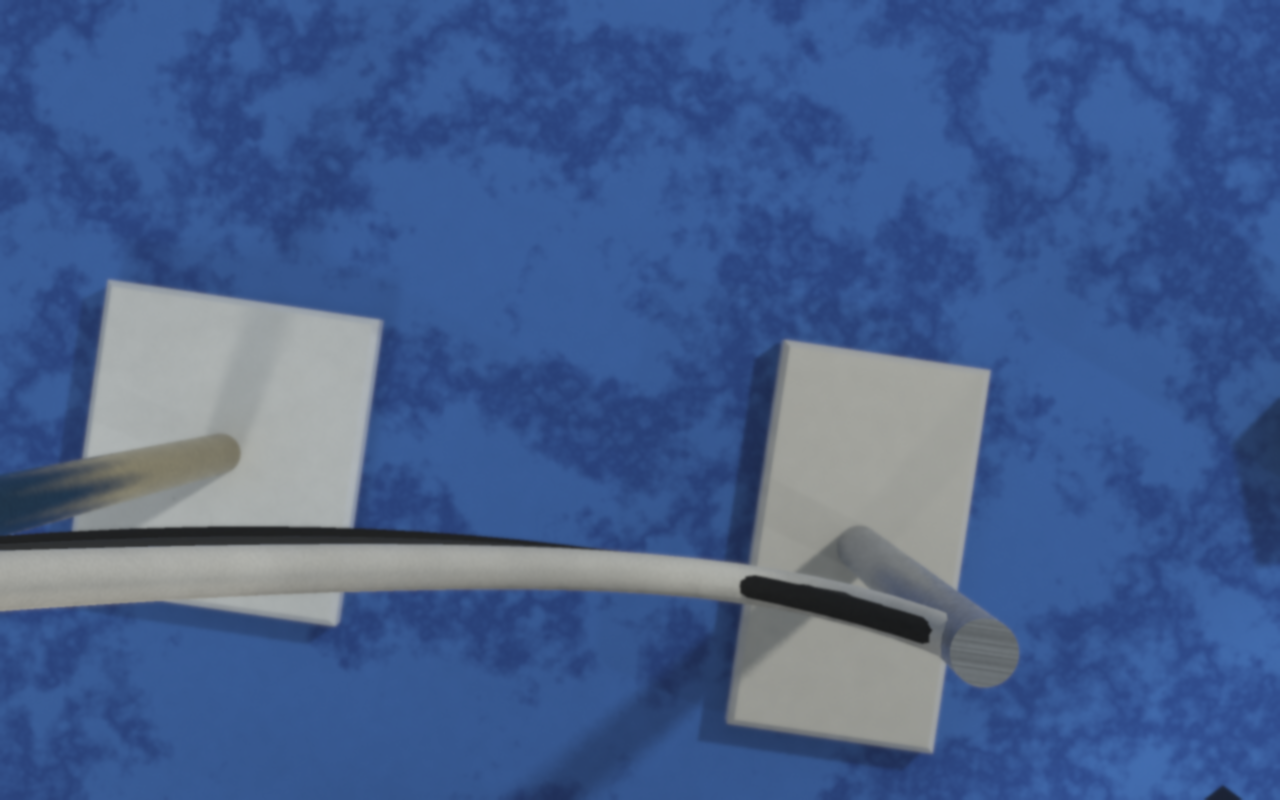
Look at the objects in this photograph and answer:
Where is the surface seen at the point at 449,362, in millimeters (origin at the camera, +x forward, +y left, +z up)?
(696, 63, 12)

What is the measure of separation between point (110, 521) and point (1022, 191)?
1.039ft

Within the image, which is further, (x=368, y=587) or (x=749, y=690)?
(x=749, y=690)

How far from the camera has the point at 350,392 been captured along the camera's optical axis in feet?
2.234

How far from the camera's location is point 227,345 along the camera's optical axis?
680 millimetres

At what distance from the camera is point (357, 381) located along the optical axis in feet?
2.233

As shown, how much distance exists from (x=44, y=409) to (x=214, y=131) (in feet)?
0.353

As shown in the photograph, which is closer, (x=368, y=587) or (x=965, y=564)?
(x=368, y=587)

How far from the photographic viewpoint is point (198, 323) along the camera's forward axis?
68.0 cm

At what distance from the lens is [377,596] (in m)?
0.697

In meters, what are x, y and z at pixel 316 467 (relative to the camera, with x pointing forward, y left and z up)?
(0.681, 0.105, -0.022)

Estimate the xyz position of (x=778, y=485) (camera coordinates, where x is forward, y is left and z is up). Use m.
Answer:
(0.682, -0.045, -0.028)

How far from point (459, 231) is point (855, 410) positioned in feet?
0.468

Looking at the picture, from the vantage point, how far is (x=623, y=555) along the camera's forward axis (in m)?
0.493

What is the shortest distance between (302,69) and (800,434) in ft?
0.665

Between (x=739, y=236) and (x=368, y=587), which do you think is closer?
(x=368, y=587)

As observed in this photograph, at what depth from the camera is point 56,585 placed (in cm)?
34.4

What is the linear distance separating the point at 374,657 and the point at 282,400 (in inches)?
3.58

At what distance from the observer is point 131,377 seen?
68.0 centimetres

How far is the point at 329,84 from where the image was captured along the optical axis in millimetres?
694

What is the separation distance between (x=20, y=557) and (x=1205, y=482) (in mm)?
459
